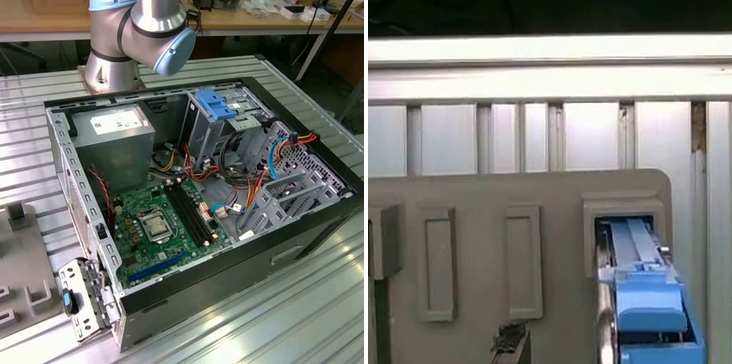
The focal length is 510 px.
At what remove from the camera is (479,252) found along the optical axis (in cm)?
28.4

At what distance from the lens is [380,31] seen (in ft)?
3.73

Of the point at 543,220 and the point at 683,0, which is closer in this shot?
the point at 543,220

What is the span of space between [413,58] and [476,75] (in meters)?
0.04

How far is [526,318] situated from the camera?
0.28m

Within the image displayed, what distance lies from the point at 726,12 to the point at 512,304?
97.1 centimetres

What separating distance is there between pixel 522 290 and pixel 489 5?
943 millimetres

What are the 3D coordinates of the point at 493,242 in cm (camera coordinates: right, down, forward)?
(-3.0, 3.2, 28.3)

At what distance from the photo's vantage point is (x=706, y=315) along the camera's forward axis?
28.6 cm

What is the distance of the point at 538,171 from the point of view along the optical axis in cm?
27.9

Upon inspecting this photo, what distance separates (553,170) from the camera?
286 millimetres

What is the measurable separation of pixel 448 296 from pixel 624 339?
16.9cm

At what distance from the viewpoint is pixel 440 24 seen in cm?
111.7

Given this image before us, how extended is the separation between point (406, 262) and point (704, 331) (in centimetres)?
16.9

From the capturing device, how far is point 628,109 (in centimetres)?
28.2

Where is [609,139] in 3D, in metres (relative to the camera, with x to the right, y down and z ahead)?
(0.033, -0.024, 0.282)

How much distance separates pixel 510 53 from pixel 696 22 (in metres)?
0.89

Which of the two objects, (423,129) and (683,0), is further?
(683,0)

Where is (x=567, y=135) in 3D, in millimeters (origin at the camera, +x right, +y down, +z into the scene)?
(10, -26, 284)

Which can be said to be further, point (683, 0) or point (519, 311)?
point (683, 0)

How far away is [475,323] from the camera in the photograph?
0.945ft
